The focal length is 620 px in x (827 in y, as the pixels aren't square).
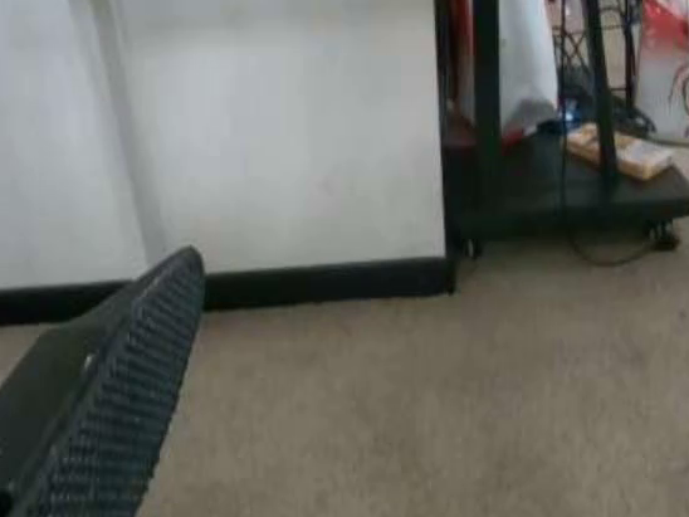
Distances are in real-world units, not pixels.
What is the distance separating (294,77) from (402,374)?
1.112ft

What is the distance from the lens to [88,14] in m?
0.744

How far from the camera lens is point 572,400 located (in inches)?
29.04

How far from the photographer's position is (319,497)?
2.244ft

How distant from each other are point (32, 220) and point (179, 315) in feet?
3.194

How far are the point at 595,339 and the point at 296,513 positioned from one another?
1.425ft

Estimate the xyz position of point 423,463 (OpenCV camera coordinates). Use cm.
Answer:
(9.1, 17.3, 69.8)

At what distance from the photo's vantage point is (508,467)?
67.6 cm

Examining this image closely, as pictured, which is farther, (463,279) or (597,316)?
(463,279)

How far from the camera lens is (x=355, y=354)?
2.836ft

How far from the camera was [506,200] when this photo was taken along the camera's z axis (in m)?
0.975

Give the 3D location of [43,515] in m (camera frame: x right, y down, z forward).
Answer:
(-0.032, 0.021, 0.070)

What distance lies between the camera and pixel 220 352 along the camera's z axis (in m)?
0.906

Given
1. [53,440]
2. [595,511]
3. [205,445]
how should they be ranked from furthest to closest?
[205,445], [595,511], [53,440]

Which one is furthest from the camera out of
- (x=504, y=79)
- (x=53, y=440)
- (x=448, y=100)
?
(x=448, y=100)

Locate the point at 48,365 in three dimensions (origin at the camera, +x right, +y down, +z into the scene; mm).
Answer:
(-38, 10, 85)

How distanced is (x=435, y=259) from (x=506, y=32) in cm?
32.6

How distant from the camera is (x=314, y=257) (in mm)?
948

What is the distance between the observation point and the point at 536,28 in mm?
1018

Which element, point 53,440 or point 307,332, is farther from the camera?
point 307,332

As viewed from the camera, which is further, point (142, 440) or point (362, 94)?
point (362, 94)

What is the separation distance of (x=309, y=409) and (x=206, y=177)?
0.306 metres
